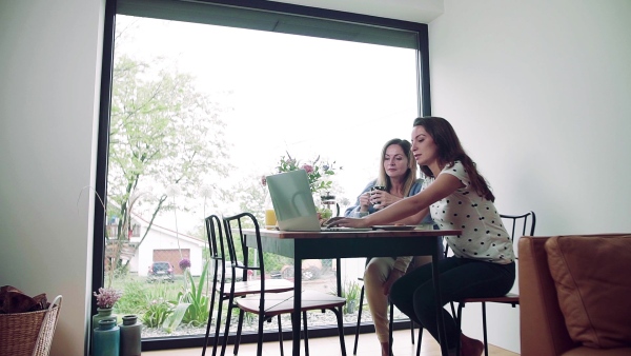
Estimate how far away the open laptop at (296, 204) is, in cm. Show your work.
Endpoints: (285, 172), (302, 231)
True size ≈ 22.9 cm
Size in the image = √((302 − 285)² + (231 − 172)²) = 61 px
Focal length ≈ 460 px
Distance from the camera = focal length × true size ÷ size in the image = 460 × 22.9 ÷ 61 = 172.7 cm
